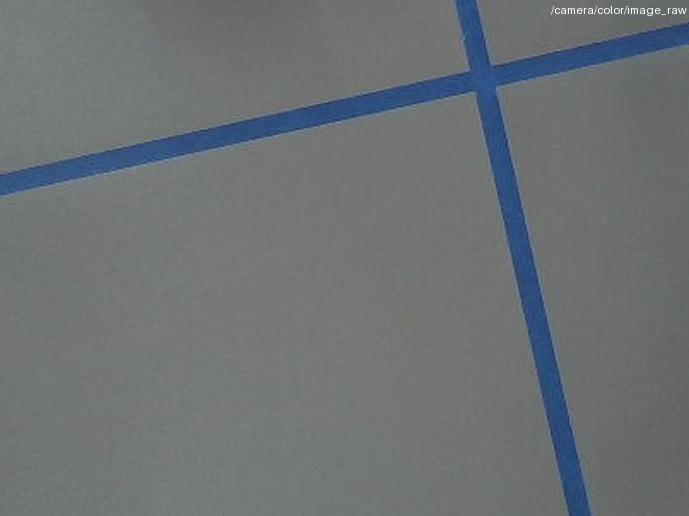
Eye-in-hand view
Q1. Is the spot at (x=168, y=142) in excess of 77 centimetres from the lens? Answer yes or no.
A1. no

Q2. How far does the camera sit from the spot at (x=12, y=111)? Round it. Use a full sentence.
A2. The camera sees the spot at (x=12, y=111) at a depth of 39 centimetres.

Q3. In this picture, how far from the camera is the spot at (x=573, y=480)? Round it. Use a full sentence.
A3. In camera coordinates, the spot at (x=573, y=480) has a depth of 37 centimetres.

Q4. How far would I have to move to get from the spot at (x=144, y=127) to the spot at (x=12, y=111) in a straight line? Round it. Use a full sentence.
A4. distance from the spot at (x=144, y=127) to the spot at (x=12, y=111) is roughly 6 centimetres

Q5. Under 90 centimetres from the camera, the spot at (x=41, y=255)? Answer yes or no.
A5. yes

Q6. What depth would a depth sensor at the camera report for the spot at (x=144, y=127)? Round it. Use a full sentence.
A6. Seen from the camera, the spot at (x=144, y=127) lies at a depth of 39 centimetres.

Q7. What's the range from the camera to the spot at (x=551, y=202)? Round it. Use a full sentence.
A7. The distance from the camera to the spot at (x=551, y=202) is 36 centimetres.

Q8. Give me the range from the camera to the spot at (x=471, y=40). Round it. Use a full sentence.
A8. Looking through the camera, the spot at (x=471, y=40) is about 37 centimetres away.

